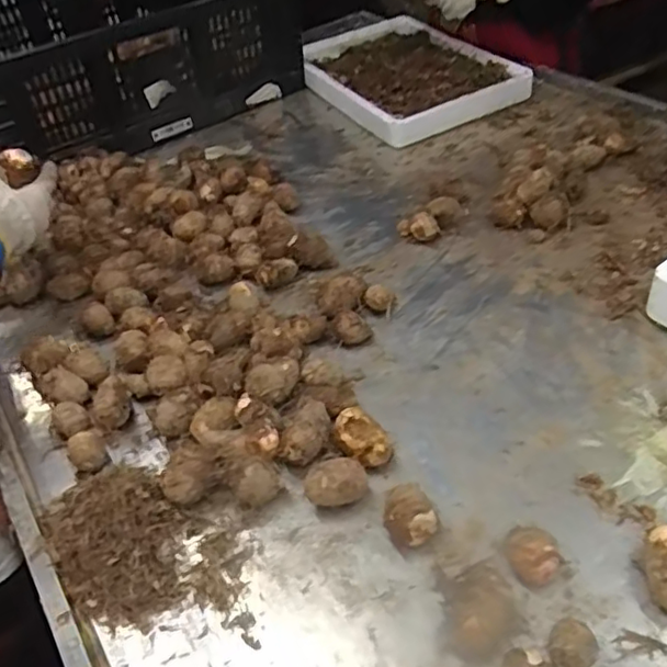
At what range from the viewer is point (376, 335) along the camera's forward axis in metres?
0.810

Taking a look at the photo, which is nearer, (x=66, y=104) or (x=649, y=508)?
(x=649, y=508)

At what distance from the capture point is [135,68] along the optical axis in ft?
4.076

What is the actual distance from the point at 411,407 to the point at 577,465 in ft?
0.584

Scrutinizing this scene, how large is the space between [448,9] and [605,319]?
73.3 cm

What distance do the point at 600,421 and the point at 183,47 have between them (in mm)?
1028

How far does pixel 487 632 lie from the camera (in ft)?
1.665

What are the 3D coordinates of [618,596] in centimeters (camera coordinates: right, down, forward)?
(22.9, 21.2, 52.8)

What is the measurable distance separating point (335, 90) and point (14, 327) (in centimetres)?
79.1

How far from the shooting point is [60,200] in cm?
114.1

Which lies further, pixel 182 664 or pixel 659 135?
pixel 659 135

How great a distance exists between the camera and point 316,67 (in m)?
1.448

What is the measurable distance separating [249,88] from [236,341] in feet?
2.751

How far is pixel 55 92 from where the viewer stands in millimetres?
1221

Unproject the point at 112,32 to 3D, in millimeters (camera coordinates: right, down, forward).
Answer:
(-388, -528, 1176)

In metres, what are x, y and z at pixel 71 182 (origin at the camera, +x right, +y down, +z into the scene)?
(-0.454, -0.261, 1.159)

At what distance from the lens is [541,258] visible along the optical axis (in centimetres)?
89.4

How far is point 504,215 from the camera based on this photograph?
93.9 cm

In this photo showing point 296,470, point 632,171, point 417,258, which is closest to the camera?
point 296,470

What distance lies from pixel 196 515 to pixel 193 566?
0.050 metres

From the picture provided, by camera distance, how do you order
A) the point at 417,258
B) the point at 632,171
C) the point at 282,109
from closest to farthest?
the point at 417,258, the point at 632,171, the point at 282,109

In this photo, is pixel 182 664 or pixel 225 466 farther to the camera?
pixel 225 466

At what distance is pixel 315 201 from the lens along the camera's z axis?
1074 millimetres
